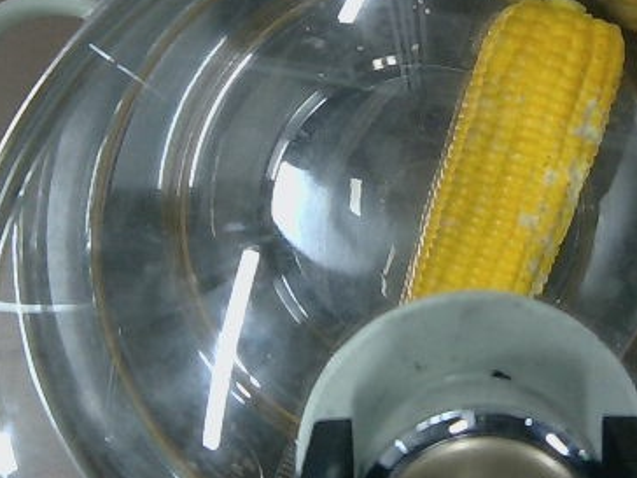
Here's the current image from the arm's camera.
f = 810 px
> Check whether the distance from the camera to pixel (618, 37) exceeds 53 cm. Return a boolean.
false
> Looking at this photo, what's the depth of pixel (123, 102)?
20.8 cm
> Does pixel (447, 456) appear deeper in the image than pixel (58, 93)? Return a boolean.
false
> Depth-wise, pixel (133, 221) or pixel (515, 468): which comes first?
pixel (515, 468)
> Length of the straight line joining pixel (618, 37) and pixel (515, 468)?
17.7 cm
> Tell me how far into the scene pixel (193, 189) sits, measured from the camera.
25.4 cm
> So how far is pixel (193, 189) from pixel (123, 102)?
5.1 cm
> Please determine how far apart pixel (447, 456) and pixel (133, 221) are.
12.9 cm
